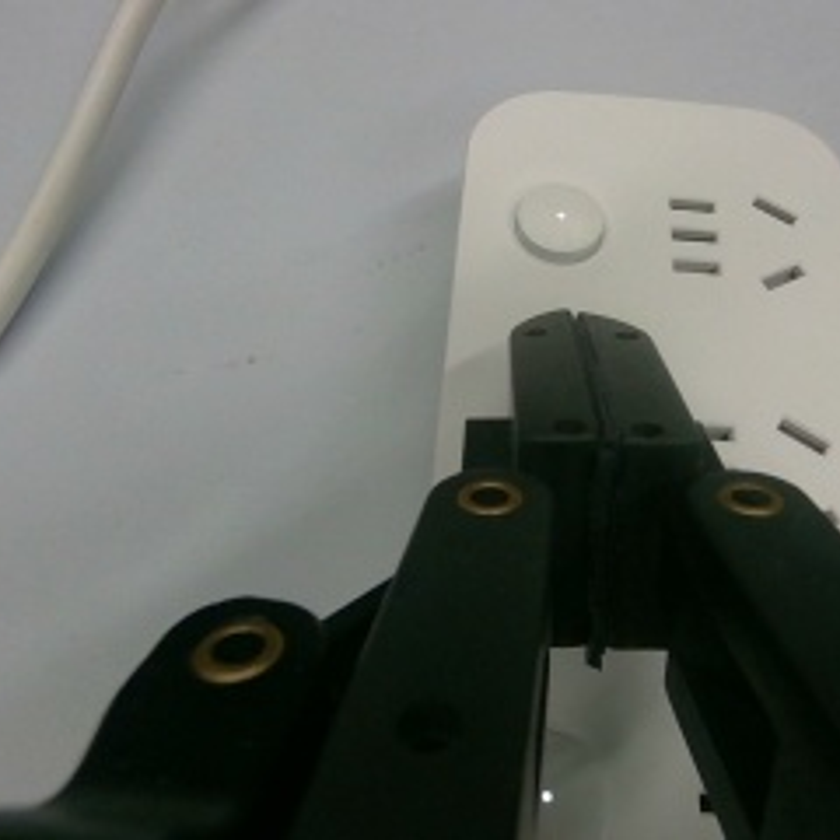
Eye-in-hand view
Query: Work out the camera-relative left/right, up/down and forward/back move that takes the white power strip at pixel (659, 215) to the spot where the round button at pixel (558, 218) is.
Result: left: 0.7 inches, then down: 0.1 inches, then back: 0.1 inches
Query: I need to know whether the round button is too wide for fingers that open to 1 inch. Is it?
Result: nope
